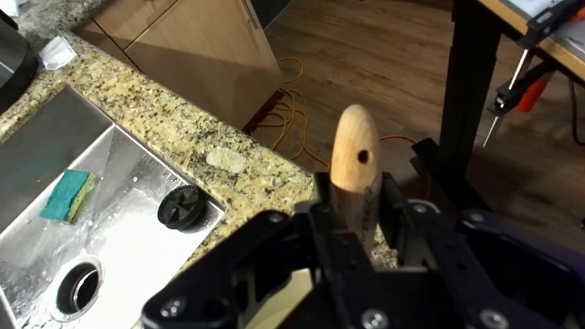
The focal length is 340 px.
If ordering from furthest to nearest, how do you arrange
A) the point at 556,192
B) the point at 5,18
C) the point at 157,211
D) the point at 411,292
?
1. the point at 556,192
2. the point at 5,18
3. the point at 157,211
4. the point at 411,292

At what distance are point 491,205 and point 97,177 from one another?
46.04 inches

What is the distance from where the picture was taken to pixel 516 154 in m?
1.195

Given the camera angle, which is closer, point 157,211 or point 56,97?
point 157,211

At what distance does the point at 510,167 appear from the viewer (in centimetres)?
117.7

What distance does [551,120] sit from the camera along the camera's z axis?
1.218 meters

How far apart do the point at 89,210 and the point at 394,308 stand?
76.7 centimetres

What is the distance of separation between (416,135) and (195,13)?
0.919 m

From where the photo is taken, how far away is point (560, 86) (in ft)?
4.162

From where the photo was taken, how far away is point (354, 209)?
152mm

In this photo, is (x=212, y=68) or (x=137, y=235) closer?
(x=137, y=235)

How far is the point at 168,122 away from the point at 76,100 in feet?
1.078

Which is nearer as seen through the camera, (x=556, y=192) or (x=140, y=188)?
(x=140, y=188)

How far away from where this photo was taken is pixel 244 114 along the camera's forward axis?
1465mm

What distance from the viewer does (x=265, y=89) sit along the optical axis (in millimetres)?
1505

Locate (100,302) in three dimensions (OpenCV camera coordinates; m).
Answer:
(-0.337, 0.239, 0.584)

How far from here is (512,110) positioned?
50.35 inches

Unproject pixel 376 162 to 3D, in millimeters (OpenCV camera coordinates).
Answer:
(36, -1, 148)

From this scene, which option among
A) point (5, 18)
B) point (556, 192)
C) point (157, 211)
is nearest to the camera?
point (157, 211)

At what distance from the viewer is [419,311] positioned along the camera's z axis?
0.268 ft

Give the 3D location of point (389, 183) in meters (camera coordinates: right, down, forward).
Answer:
(0.045, 0.009, 0.158)

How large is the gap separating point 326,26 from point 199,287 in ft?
6.205

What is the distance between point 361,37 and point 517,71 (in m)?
1.386
